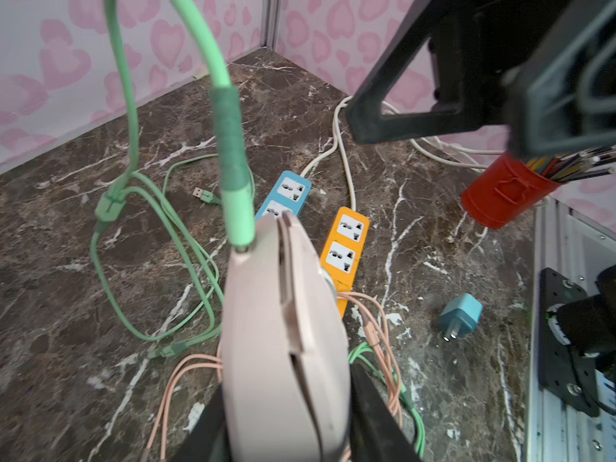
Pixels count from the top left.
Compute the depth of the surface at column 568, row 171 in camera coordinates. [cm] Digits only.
38

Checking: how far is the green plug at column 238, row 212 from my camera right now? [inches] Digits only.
2

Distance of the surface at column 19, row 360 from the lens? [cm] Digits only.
23

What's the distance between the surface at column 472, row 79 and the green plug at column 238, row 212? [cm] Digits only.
12

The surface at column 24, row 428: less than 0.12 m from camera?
No.

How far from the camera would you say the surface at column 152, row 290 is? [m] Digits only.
0.29

